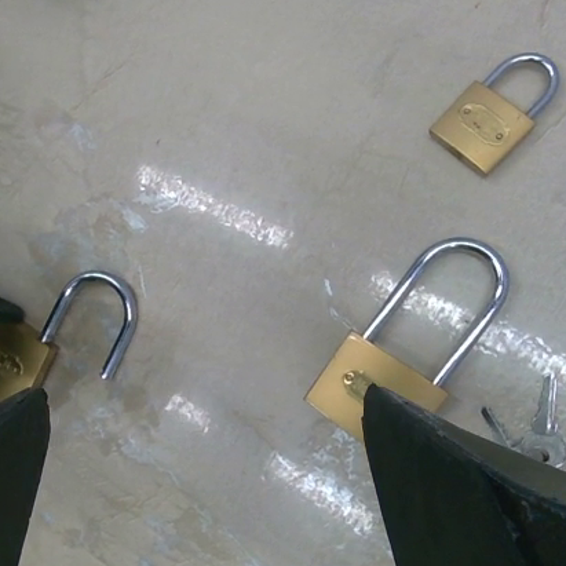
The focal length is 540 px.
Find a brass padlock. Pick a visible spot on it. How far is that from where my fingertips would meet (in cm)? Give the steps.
Where the fingertips would meet: pixel (204, 398), depth ~ 14.9 cm
Brass padlock: pixel (484, 126), depth ~ 25.9 cm
Ahead = object depth - fingertip depth = 25.9 - 14.9 = 11.0 cm
Right of the fingertips ~ 13.4 cm
Down from the fingertips ~ -11.8 cm
Total distance = sqrt(ahead**2 + right**2 + down**2) = sqrt(11.0**2 + 13.4**2 + (-11.8)**2) = 21.0 cm
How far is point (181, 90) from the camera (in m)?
0.331
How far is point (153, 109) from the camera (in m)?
0.337
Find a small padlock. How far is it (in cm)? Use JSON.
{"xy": [7, 355], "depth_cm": 35.8}
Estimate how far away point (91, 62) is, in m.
0.354
